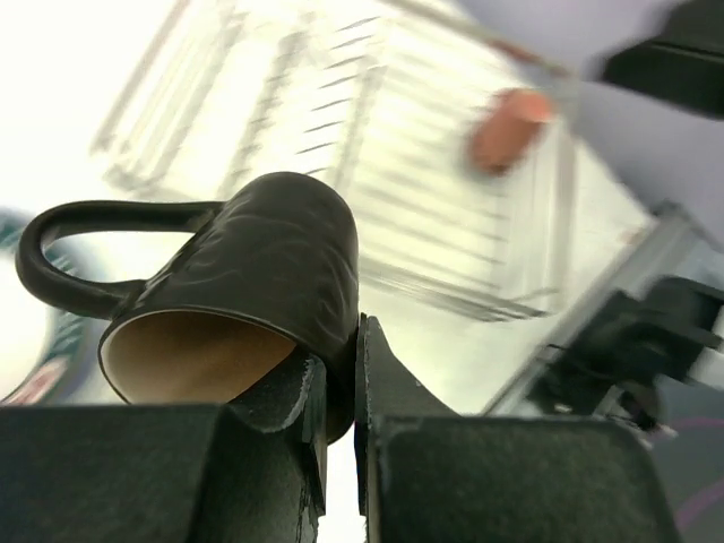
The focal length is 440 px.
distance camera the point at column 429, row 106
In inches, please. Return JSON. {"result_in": 22.4}
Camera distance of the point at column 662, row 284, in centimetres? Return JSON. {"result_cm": 41.3}
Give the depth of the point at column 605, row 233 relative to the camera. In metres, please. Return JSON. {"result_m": 0.581}
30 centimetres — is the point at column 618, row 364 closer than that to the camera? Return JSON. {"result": false}
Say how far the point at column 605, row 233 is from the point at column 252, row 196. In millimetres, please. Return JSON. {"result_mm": 568}
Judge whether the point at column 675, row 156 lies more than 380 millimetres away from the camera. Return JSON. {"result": true}
